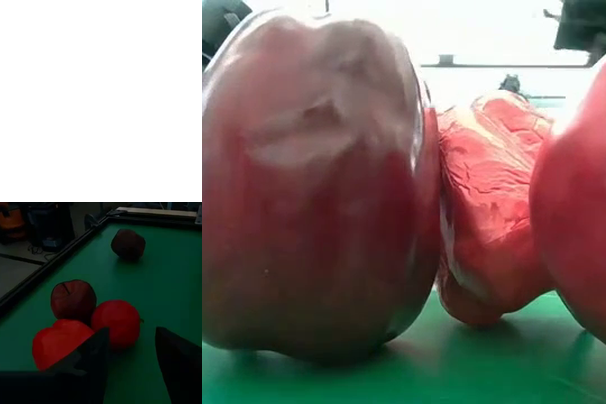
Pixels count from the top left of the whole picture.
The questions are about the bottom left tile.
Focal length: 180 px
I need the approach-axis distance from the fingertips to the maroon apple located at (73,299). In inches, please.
5.5 in.

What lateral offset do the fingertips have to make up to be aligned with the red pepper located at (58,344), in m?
Left by 0.075 m.

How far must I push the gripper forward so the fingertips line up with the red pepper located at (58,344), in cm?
7.3 cm.

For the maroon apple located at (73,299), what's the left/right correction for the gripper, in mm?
Left by 72 mm.

